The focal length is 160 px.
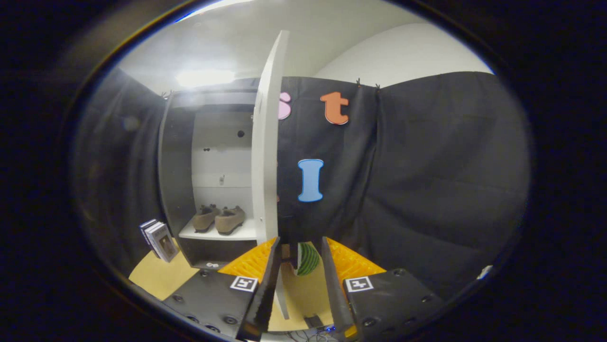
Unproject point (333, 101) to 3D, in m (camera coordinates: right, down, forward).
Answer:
(0.160, -0.542, 0.857)

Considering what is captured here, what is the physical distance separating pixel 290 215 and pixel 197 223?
0.588 meters

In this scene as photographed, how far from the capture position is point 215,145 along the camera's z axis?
26.03 inches

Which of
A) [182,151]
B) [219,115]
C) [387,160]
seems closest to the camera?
[182,151]

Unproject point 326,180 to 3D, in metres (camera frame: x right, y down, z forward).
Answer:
(0.112, 0.025, 0.935)

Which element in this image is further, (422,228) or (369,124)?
(369,124)

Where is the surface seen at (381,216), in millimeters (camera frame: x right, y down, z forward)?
(442, 275, 843)

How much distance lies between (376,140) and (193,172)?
1090 mm

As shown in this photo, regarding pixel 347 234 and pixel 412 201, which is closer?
pixel 412 201

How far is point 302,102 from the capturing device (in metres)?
0.846

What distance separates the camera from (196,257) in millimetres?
483

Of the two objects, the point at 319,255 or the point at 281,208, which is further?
the point at 281,208

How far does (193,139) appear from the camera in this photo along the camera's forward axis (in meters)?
0.610

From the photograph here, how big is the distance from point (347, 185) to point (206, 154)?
0.817 metres

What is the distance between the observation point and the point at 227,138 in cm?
68.1

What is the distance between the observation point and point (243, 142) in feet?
2.337

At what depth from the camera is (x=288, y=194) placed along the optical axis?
3.016 feet

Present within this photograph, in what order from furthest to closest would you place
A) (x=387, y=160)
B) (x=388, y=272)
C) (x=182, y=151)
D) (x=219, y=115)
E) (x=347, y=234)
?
1. (x=347, y=234)
2. (x=387, y=160)
3. (x=219, y=115)
4. (x=182, y=151)
5. (x=388, y=272)

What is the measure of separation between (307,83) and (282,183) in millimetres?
742

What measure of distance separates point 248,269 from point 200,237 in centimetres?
51.9

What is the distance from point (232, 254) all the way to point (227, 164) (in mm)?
507

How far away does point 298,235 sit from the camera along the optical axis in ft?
3.179

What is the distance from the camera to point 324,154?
90.6 centimetres
